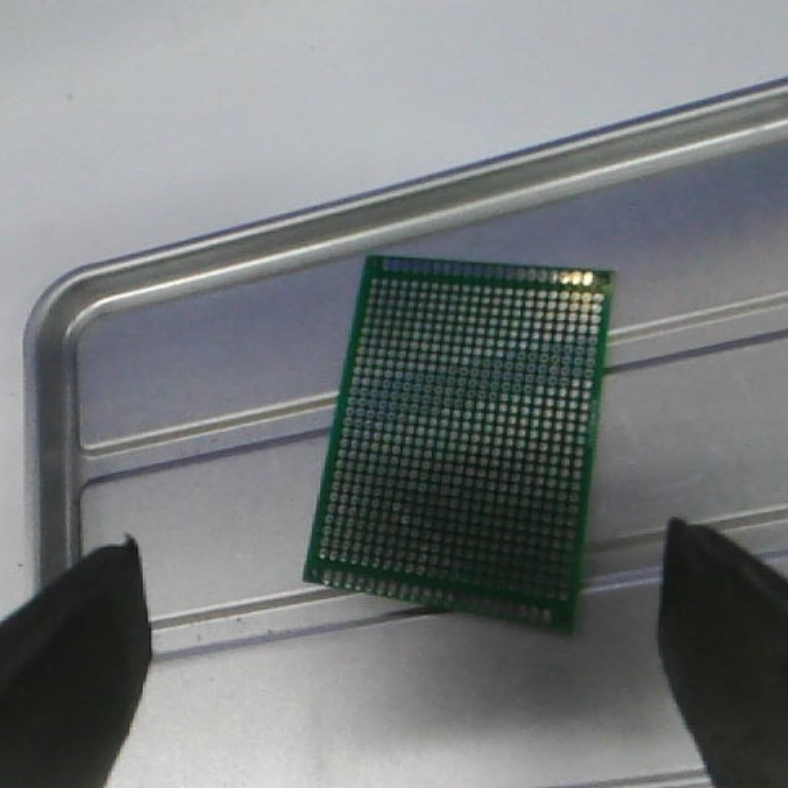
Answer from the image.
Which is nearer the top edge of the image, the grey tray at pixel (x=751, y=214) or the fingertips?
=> the grey tray at pixel (x=751, y=214)
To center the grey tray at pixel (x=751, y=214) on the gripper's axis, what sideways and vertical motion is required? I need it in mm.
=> right: 79 mm, then up: 40 mm
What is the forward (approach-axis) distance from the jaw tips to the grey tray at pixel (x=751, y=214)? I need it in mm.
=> 90 mm
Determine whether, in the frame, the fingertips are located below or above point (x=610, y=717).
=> above
